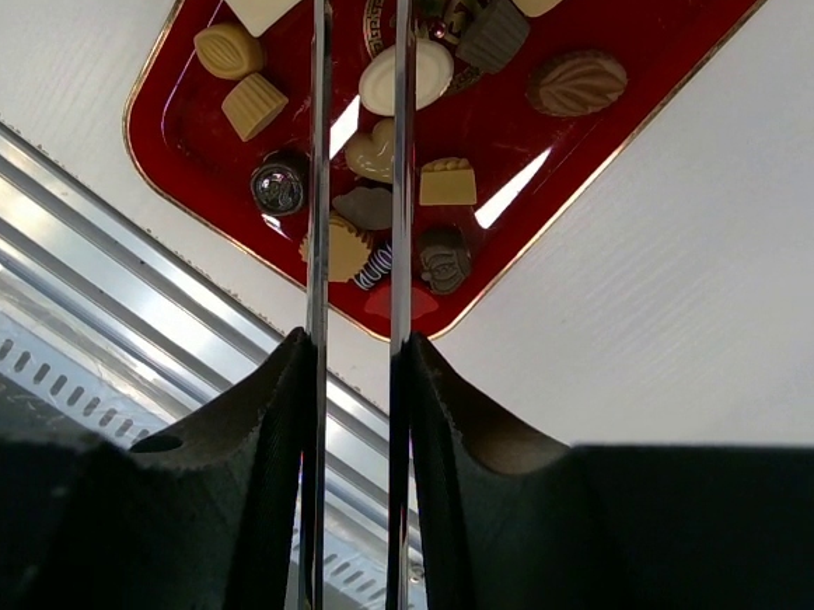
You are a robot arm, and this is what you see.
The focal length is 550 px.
### Drag the tray @ column 656, row 3 horizontally toward the nearest side edge of the frame. Which of its sides is at the back, right or left?
left

### Turning the photo upside down by flipping it top to bottom, on which side would the tray @ column 656, row 3 appear, left or right?
right

